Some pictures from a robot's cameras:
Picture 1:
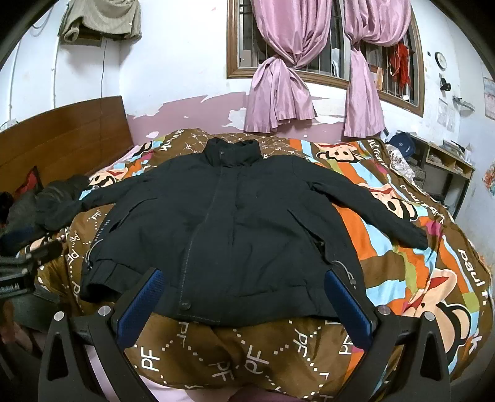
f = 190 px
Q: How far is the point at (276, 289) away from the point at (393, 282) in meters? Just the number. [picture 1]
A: 0.247
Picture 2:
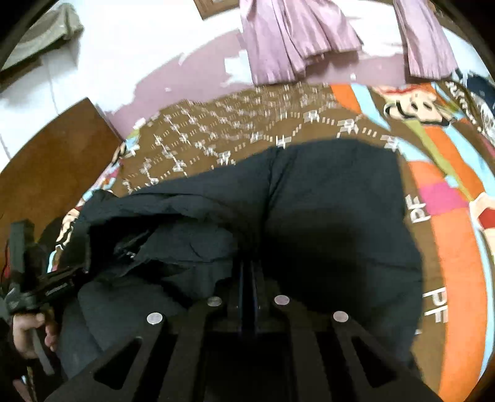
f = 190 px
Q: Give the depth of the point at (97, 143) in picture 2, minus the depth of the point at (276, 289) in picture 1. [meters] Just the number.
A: 0.655
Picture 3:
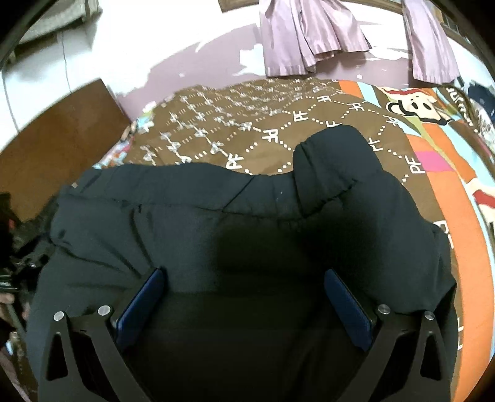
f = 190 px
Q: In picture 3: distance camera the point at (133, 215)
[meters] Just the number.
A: 0.130
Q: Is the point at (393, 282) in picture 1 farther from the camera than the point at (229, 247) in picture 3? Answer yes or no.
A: Yes
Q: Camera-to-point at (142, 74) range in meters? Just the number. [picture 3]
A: 0.781
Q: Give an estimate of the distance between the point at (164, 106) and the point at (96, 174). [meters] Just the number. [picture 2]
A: 0.560
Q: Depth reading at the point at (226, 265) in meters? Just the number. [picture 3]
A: 0.111
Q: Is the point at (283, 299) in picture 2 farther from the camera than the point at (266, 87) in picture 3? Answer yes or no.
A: No
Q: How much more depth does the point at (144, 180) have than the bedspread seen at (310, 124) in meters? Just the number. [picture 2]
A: 0.088
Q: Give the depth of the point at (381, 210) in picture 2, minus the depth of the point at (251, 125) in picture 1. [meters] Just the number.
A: -1.113
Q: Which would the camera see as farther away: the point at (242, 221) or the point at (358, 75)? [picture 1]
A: point at (358, 75)
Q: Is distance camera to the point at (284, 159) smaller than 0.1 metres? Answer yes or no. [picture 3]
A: No
